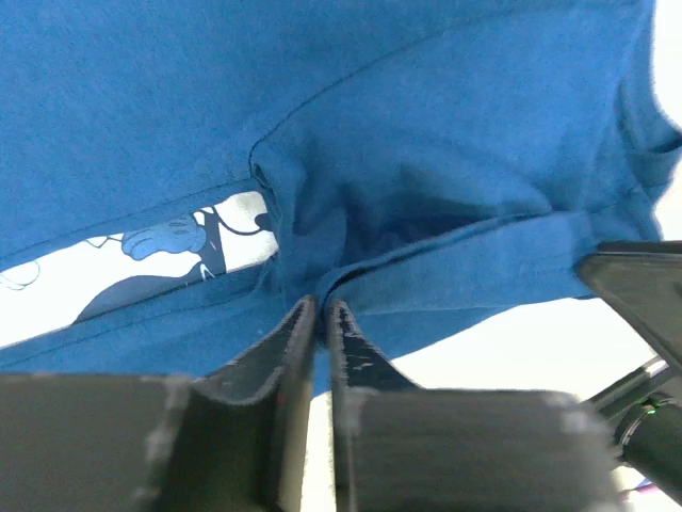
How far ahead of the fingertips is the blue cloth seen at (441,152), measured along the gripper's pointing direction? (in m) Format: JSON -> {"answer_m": 0.076}
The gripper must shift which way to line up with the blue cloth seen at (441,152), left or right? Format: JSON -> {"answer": "right"}
